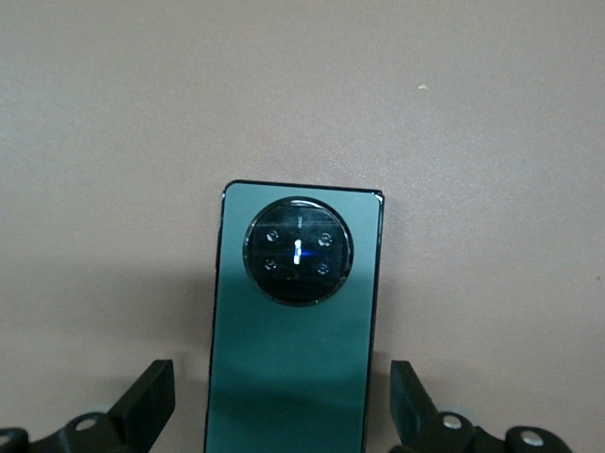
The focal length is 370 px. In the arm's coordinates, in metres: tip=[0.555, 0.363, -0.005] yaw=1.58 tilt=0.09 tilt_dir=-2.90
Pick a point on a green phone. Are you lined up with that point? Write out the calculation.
Green phone: pixel (299, 254)
Where the gripper would land: (282, 368)
Offset right in the picture ≈ 0.008 m
Offset up in the picture ≈ 0.052 m
Picture right, in the arm's axes = (cos(yaw), sin(yaw)) = (cos(1.58), sin(1.58)) = (-0.009, 1.000)
Picture up, in the arm's axes = (-sin(yaw), cos(yaw)) = (-1.000, -0.009)
Move = offset right × picture right + offset up × picture up = 0.008 × (-0.009, 1.000) + 0.052 × (-1.000, -0.009) = (-0.052, 0.008) m
New position = tip + move = (0.555, 0.363) + (-0.052, 0.008) = (0.503, 0.371) m
Length of the move = √((-0.052)² + 0.008²) = 0.053 m
Lined up (within 0.02 m)? 0.053 ≥ 0.02, so no
